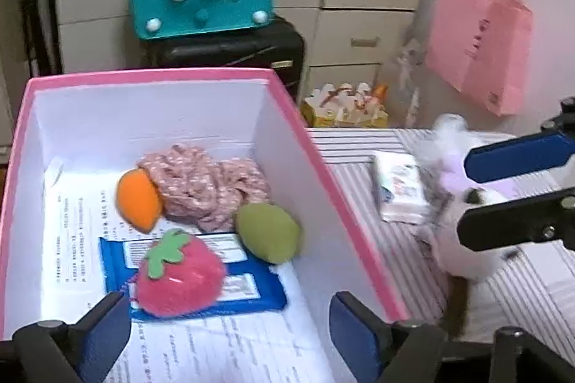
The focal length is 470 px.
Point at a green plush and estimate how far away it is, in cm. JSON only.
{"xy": [267, 230], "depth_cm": 34.8}
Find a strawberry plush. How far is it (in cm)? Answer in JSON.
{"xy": [179, 278], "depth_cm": 29.2}
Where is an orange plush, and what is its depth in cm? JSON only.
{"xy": [137, 198], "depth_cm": 37.3}
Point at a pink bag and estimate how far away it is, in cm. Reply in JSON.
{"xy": [480, 36], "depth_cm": 97.4}
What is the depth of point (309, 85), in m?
1.381
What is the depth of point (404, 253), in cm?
40.2
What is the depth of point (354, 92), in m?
1.406
